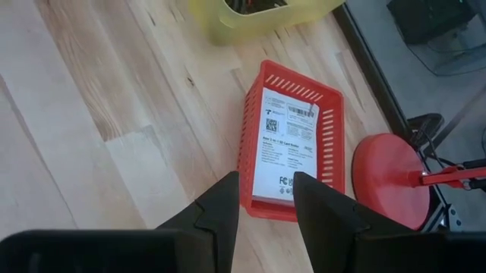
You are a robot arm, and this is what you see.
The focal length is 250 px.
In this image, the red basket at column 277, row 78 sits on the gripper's right.
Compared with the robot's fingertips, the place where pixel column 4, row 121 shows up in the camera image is higher.
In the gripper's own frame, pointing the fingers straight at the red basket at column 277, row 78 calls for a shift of 2.5 centimeters to the right and 2.2 centimeters up.
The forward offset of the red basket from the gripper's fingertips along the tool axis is 17.3 centimeters.
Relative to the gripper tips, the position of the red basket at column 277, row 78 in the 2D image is higher.
